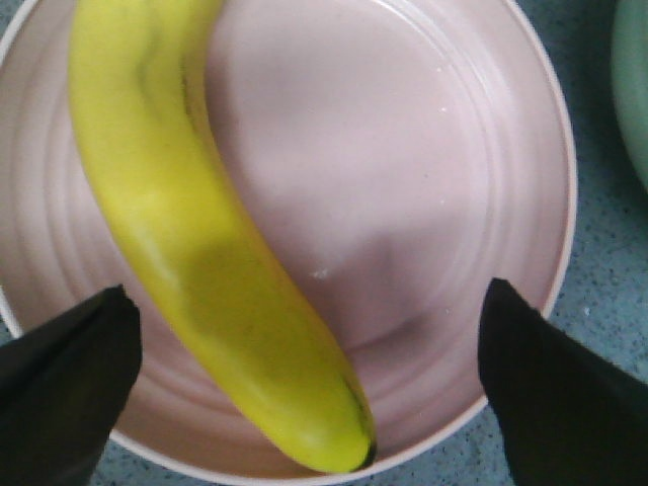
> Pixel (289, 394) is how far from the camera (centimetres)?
~13.7 centimeters
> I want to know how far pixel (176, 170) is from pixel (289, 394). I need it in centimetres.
~6.9 centimeters
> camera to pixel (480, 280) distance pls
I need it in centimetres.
~19.0 centimeters
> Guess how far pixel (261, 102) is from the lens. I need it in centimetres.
~18.3 centimeters
